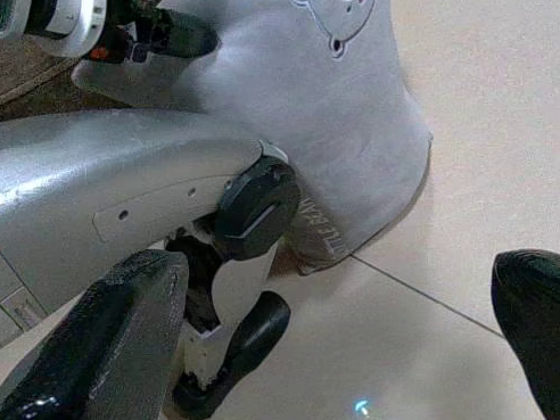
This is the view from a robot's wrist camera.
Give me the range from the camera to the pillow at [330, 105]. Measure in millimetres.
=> About 395 mm.
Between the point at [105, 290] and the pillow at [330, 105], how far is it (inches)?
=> About 13 in.
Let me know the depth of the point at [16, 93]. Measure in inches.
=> About 14 in.
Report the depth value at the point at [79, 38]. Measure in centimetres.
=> About 25 cm.
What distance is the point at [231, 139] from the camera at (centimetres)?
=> About 31 cm.
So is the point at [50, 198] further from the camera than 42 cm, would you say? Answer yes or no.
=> No.
